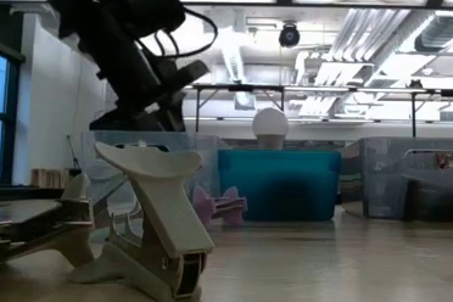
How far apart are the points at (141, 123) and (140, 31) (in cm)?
12.6
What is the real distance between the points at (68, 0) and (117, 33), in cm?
6.5
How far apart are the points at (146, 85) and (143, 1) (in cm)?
10.8
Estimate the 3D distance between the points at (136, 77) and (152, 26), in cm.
7.5
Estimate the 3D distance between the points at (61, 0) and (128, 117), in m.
0.159
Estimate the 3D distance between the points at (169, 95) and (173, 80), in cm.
3.5
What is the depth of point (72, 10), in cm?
50.3
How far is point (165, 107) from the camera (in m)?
0.494
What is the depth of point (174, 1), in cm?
52.6
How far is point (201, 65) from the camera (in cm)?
49.8
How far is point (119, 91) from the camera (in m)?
0.506
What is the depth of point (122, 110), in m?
0.544
